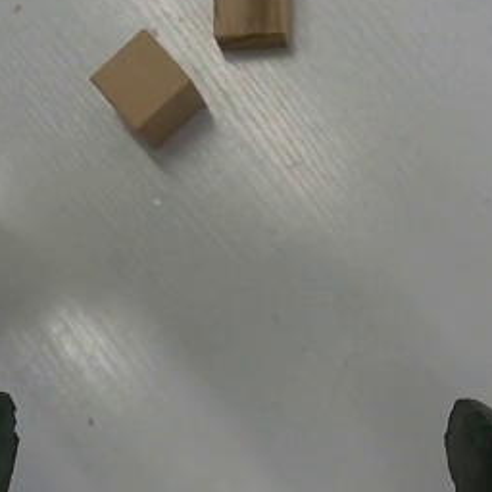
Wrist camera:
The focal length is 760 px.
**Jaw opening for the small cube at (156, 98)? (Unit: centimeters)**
3.6 centimeters.

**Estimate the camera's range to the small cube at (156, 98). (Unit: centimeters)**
29.2 centimeters.

